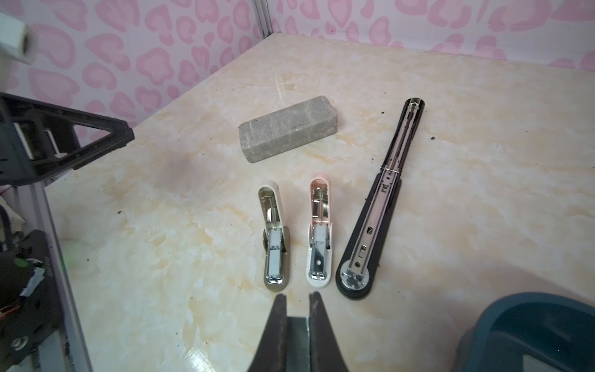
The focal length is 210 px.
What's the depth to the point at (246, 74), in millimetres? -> Approximately 546 mm.
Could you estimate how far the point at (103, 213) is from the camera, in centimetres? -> Approximately 35.4 cm.
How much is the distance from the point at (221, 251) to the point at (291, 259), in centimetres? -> Approximately 9.3 cm.
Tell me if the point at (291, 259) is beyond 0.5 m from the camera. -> No.
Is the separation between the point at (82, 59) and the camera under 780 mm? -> Yes.
